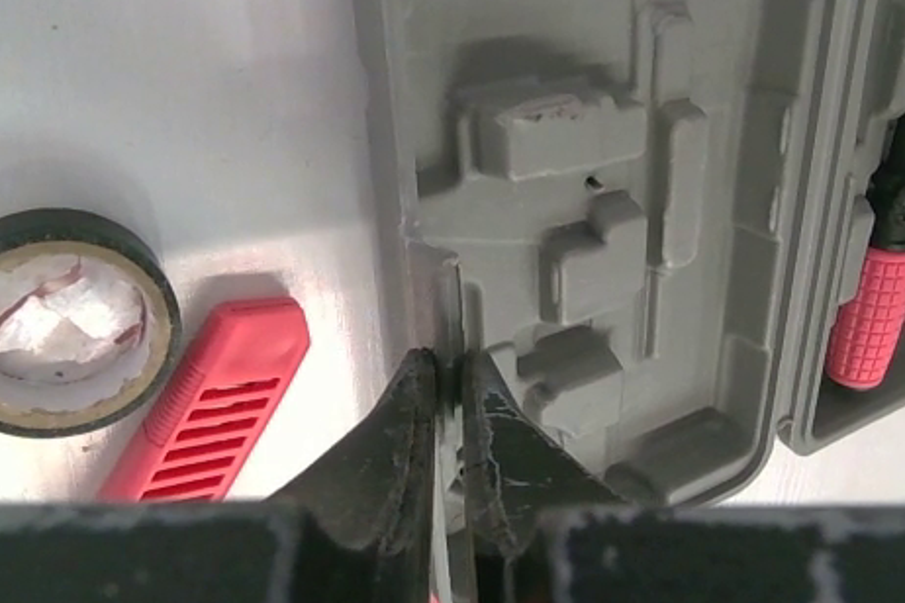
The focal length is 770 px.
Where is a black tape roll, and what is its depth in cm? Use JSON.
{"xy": [51, 325], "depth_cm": 14.4}
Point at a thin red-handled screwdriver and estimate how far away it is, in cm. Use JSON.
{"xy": [866, 335], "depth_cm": 25.4}
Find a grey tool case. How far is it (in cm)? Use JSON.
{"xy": [643, 20], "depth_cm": 17.6}
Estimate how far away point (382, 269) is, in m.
0.178
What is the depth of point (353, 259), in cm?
17.4
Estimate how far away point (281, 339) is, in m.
0.163
